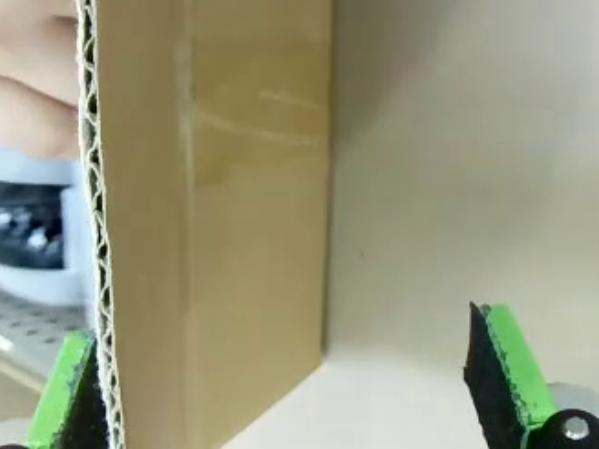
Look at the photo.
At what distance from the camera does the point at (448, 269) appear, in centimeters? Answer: Approximately 27.7 centimeters.
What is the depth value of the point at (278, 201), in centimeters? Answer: Approximately 25.6 centimeters.
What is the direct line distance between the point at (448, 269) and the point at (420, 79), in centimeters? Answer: Approximately 8.0 centimeters.
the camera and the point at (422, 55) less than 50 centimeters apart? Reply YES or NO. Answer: YES.
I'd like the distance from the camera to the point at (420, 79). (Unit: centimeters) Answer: Approximately 26.1 centimeters.
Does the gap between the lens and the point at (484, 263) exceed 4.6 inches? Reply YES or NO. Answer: YES.
